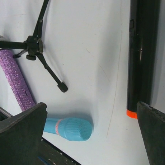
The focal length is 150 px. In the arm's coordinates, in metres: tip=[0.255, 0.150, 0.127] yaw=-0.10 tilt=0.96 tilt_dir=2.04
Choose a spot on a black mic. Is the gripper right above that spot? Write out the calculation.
Black mic: pixel (141, 53)
Where the gripper would land: (129, 93)
Gap right in the image ≈ 0.017 m
Gap up in the image ≈ 0.053 m
Image right, in the arm's axes = (cos(yaw), sin(yaw)) = (cos(-0.10), sin(-0.10)) = (0.995, -0.100)
Image up, in the arm's axes = (-sin(yaw), cos(yaw)) = (0.100, 0.995)
Move = gap right × image right + gap up × image up = 0.017 × (0.995, -0.100) + 0.053 × (0.100, 0.995) = (0.022, 0.051) m
Target = tip + move = (0.255, 0.150) + (0.022, 0.051) = (0.277, 0.201) m
Distance to move = √(0.022² + 0.051²) = 0.056 m
Lined up (within 0.02 m)? 0.056 ≥ 0.02, so no
